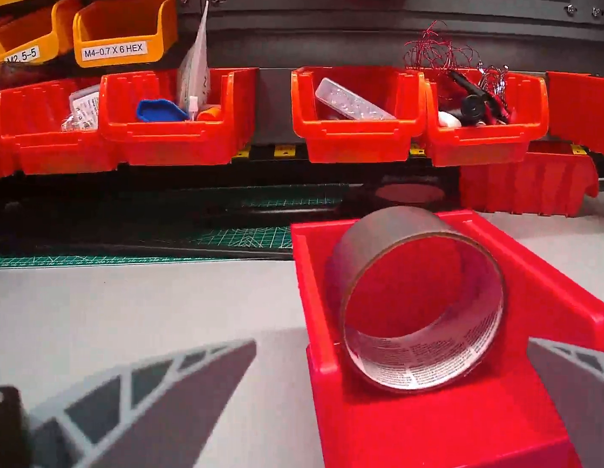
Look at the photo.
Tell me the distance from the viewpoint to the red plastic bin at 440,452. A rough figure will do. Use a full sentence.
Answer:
The picture puts the red plastic bin at 440,452 at a depth of 16 cm.
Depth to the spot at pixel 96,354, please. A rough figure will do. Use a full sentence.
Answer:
From the viewpoint of this photo, the spot at pixel 96,354 is 26 cm away.
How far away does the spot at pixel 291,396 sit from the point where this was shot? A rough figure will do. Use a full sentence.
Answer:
Along the camera's viewing axis, the spot at pixel 291,396 is 21 cm out.
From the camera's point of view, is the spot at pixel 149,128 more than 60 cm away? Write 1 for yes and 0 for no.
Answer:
0
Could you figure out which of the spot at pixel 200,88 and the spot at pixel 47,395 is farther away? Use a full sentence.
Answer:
In this photo, of the spot at pixel 200,88 and the spot at pixel 47,395, the more distant one is the spot at pixel 200,88.
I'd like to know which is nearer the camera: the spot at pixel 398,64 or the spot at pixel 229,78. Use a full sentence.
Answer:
Of the spot at pixel 398,64 and the spot at pixel 229,78, the one in front from the camera's view is the spot at pixel 229,78.
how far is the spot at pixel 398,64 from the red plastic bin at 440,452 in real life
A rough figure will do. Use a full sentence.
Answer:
Measured point to point, the red plastic bin at 440,452 and the spot at pixel 398,64 are 43 cm apart.
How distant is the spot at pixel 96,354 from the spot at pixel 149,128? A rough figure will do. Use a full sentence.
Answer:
The spot at pixel 96,354 lies at a distance from the spot at pixel 149,128 of about 17 cm.
